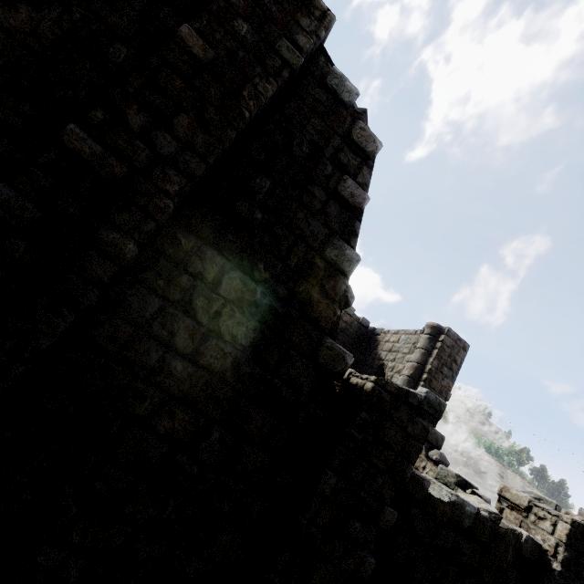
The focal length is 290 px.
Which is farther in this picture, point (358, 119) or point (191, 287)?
point (358, 119)

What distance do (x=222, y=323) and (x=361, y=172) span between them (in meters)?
3.43

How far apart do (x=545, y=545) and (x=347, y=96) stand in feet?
29.4

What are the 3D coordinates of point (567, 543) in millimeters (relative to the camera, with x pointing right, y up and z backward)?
(4983, -4554, -5289)

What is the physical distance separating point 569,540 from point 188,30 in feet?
33.7

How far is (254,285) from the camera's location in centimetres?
424

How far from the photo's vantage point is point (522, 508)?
6.04 metres

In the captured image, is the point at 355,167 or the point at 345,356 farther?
the point at 355,167

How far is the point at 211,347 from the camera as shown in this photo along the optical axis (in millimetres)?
3977

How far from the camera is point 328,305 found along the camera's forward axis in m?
4.61

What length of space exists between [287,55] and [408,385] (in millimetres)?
10242

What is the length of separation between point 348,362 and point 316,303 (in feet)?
3.49

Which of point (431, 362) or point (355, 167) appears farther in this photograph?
point (431, 362)

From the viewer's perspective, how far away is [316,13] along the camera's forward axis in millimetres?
4469

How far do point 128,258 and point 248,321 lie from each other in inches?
67.2

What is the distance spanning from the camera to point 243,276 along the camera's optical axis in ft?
13.8

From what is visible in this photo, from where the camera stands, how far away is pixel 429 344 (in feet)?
36.4

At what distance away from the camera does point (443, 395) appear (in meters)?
10.6

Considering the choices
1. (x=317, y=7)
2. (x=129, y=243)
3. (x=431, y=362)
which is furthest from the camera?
(x=431, y=362)

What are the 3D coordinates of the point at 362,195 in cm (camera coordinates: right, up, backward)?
(119, 161, -489)

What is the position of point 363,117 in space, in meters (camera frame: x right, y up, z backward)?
(1.25, 3.06, -5.11)

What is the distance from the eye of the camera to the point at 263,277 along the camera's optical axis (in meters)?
4.29

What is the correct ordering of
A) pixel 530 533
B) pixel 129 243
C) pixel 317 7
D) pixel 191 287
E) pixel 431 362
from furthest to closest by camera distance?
pixel 431 362 > pixel 530 533 > pixel 317 7 > pixel 191 287 > pixel 129 243
